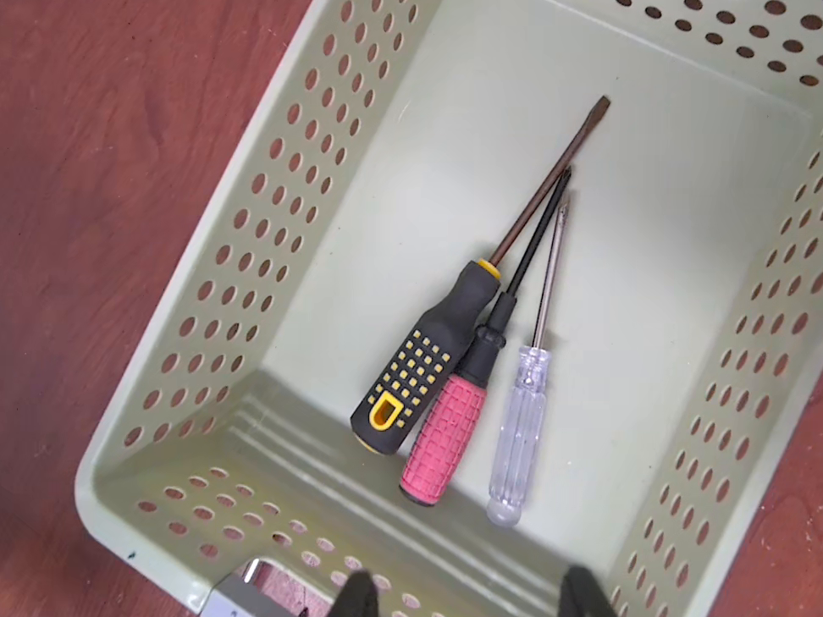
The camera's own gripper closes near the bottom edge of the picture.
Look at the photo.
(1) If the gripper were to line up with the pink screwdriver @ (450, 433), would it shift left or right?
Solution: left
(2) quick check: the dotted screwdriver @ (419, 370) left or right of the tool tip
Solution: left
(3) What depth does the camera see the pink screwdriver @ (450, 433) at (centimeters)? Just the number.
Solution: 25.4
